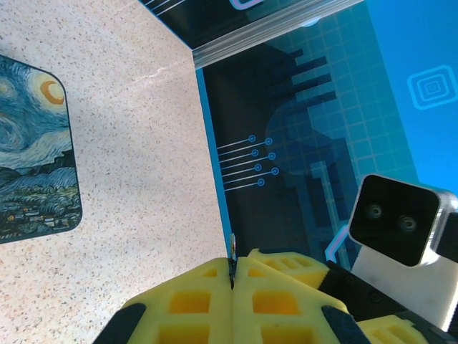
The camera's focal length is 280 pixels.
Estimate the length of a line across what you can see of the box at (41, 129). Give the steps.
Physical size ≈ 12.8 cm
Opposite edges: (41, 69), (41, 236)
Apparent size = 236 - 69 = 167 px
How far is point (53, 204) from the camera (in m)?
0.20
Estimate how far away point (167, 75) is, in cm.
55.5
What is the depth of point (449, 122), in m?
0.53
